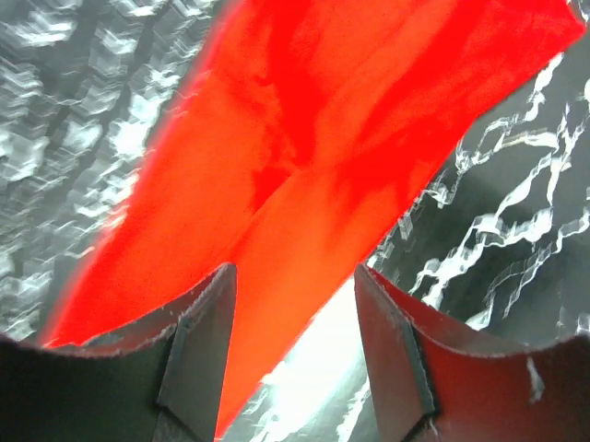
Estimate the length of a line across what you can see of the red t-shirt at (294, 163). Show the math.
Actual span ≈ 23.5 cm
Edge pixels: (195, 74), (380, 240)
Span in pixels = √((380 − 195)² + (240 − 74)²) = 249 px
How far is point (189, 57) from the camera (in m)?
0.349
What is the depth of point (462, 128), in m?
0.286
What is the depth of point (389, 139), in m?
0.292
